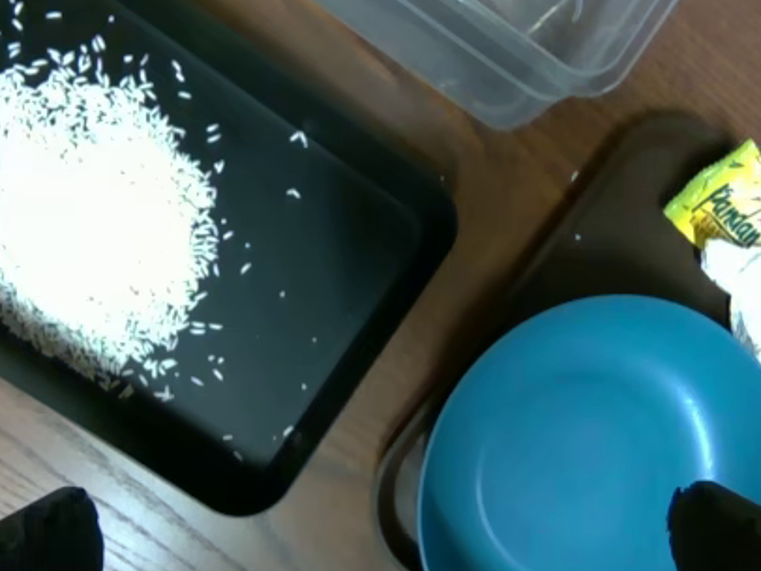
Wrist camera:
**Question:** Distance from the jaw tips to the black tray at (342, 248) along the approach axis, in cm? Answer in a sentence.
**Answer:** The remaining forward travel before the fingers are even with the black tray at (342, 248) is 23.4 cm.

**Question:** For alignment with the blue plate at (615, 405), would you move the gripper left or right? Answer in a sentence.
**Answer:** Relative to the end effector, the blue plate at (615, 405) falls on the right.

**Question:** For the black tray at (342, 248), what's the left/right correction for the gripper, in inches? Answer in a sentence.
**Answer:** The side offset from the fingertips to the black tray at (342, 248) works out to 0.8 in left.

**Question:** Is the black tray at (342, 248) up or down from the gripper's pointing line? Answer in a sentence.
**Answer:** To aim directly at the black tray at (342, 248), the end effector must shift, in its own frame, down.

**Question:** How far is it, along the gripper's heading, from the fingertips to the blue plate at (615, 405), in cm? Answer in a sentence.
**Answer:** Projected onto the approach axis, the distance from the fingertips to the blue plate at (615, 405) comes to 21.0 cm.

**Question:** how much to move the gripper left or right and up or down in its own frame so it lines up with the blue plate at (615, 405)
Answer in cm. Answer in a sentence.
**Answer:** The alignment correction needed for the blue plate at (615, 405) in the gripper's frame is 13.2 cm right and 12.9 cm down.

